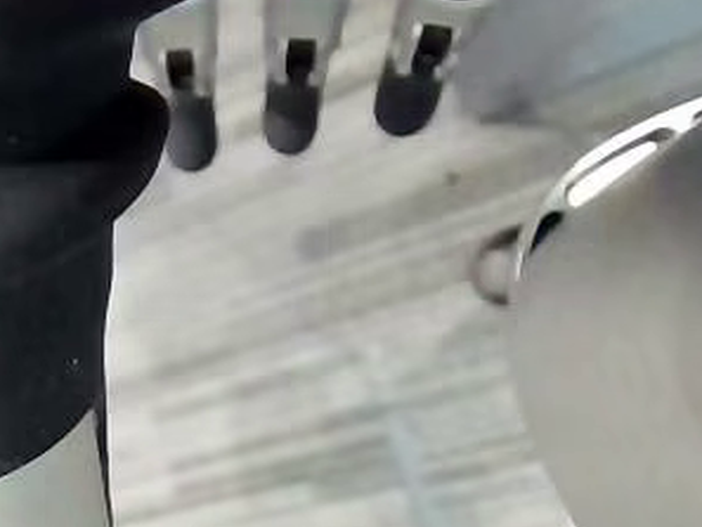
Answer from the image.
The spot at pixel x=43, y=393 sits 11 centimeters from the camera.
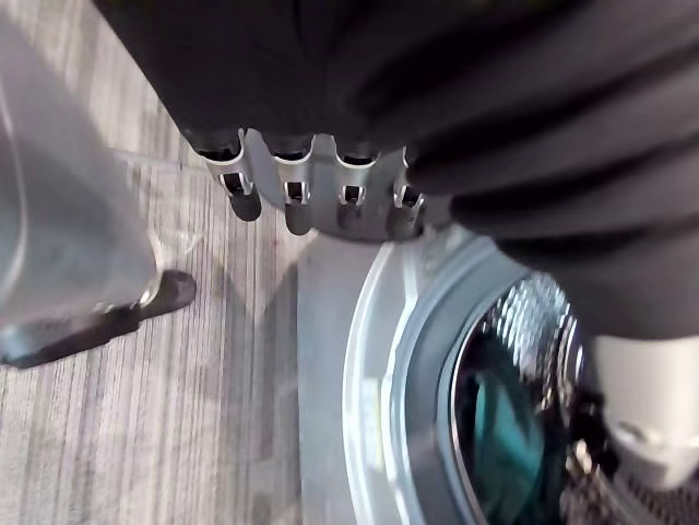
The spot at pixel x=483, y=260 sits 26 centimeters from the camera.
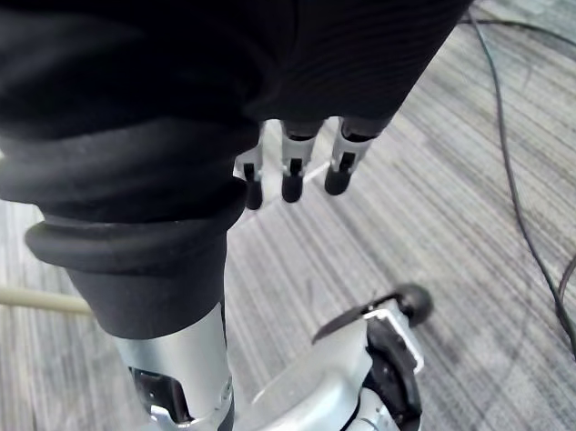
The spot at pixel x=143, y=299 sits 6 centimeters from the camera.
